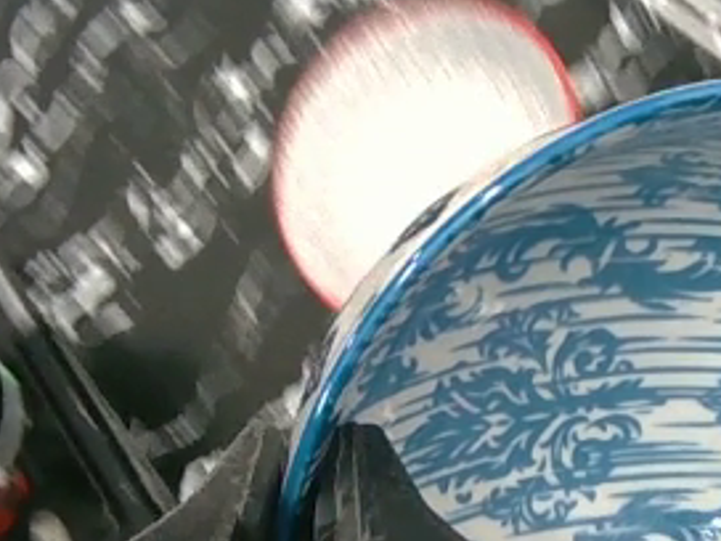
depth diff the spot at (144,6) - the spot at (459,51) (mm) = 153
proximity winner the spot at (298,372) vs the spot at (107,57) = spot at (298,372)
closest to lens, the spot at (94,30) or the spot at (322,242) = spot at (322,242)
the spot at (367,507) depth estimate (mm) = 104
